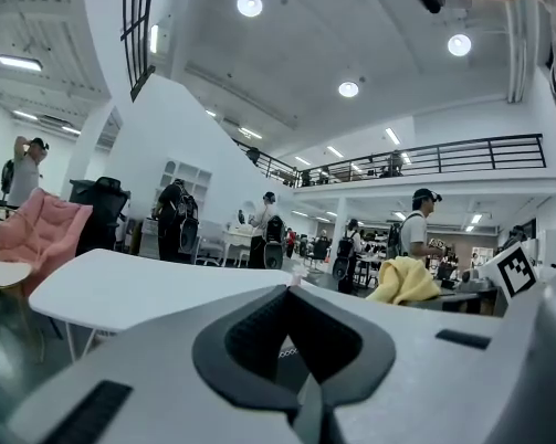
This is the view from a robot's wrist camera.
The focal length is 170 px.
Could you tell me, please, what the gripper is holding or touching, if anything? It doesn't appear to be holding anything.
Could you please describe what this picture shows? A wide-angle view from a gripper shows a bright, high-ceilinged indoor workspace with a railed upper level, tables, chairs and several people wearing caps, some with backpacks.
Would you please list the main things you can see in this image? Gripper, white tables, pink chair, yellow cloth, people, backpacks, black-and-white marker, shelves, railing, ceiling lights
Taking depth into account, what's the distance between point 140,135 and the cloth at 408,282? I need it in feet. 13.0
